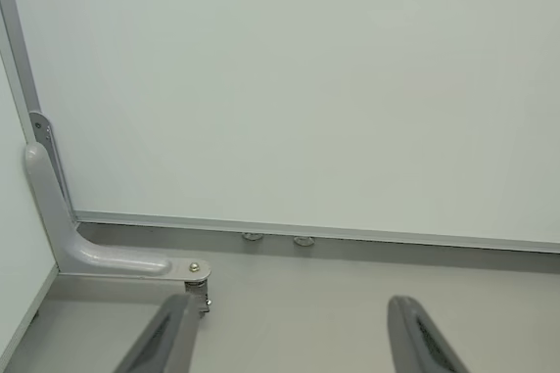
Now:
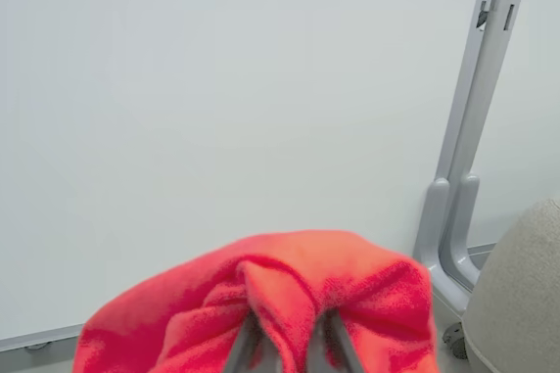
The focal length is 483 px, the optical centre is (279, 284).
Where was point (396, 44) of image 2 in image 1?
out of view
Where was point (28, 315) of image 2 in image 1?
[260, 206]
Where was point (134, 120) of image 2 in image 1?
[410, 42]
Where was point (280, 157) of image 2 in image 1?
[536, 105]
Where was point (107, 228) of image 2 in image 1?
[350, 142]
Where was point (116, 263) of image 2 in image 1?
[346, 177]
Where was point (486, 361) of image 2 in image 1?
out of view
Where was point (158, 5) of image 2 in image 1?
out of view
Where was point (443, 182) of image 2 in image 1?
out of view
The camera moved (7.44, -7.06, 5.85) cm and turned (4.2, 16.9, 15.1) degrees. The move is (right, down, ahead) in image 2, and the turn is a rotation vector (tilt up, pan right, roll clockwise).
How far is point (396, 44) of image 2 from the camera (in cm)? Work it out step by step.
In image 1: out of view, so can't triangulate
Estimated depth ≈ 64.0 cm
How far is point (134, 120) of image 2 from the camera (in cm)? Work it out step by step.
In image 1: (410, 42)
Lens distortion: small
Corrected for the turn = (410, 42) rotated by (-4.2, -16.9, -15.1) degrees = (205, 82)
Shift in x = 205 - 134 = 71 px
Pixels from centre = 205 - 279 = -74 px
Depth = (focal length * move right - pixels from centre * move ahead) / shift = (483 * 7.44 - (-74) * 5.85) / 71 = (3593.52 - (-432.9)) / 71 = 4026.42 / 71 = 56.7 cm
